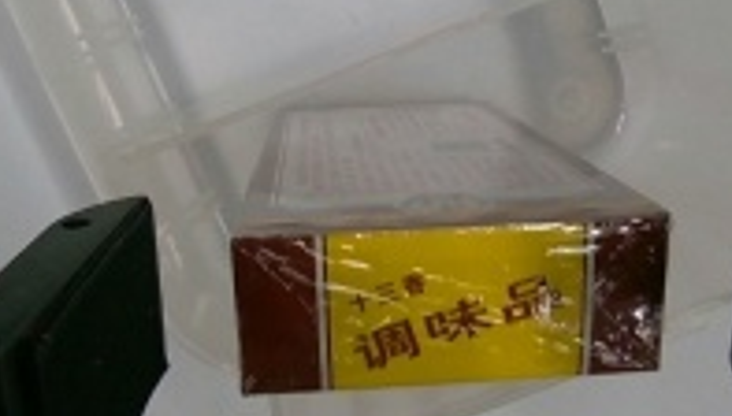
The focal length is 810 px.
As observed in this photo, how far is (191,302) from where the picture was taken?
0.237 meters

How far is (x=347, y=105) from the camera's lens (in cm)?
22.9

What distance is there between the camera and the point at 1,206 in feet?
0.748

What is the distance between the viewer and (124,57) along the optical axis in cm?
22.1

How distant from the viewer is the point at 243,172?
22.9cm

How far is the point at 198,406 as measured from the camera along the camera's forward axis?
24.5 centimetres

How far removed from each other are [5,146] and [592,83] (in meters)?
0.166

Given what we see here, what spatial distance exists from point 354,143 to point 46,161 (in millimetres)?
98

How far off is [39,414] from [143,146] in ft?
0.535

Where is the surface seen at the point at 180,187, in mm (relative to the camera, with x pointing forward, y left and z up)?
(229, 53, 6)

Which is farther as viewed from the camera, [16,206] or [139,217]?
[16,206]

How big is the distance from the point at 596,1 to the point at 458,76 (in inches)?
1.72

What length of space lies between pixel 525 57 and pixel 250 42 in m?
0.077

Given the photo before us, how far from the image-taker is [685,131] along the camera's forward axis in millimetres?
216

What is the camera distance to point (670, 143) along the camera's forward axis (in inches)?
8.97

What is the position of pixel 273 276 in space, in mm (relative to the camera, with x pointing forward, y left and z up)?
(93, 11, -8)

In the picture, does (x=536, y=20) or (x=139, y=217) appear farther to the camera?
(x=536, y=20)

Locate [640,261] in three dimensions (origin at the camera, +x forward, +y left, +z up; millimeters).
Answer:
(94, -32, -6)

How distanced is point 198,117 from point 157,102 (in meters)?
0.012

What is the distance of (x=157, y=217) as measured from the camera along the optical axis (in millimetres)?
231

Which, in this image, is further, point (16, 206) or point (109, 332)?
point (16, 206)
